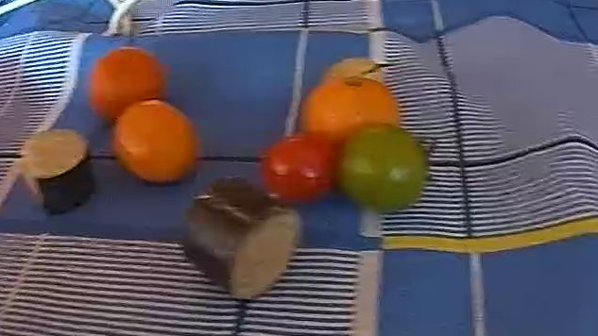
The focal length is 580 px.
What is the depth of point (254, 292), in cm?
19.6
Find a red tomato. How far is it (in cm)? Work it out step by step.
Location: (298, 168)
Endpoints: (260, 168), (335, 168)
Span in the image = 335 - 260 = 75 px
Actual span ~ 3.0 cm
Distance from the camera = focal length * actual span / span in the image = 580 * 3.0 / 75 = 23.2 cm
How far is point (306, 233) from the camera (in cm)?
22.1
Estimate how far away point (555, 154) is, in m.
0.232
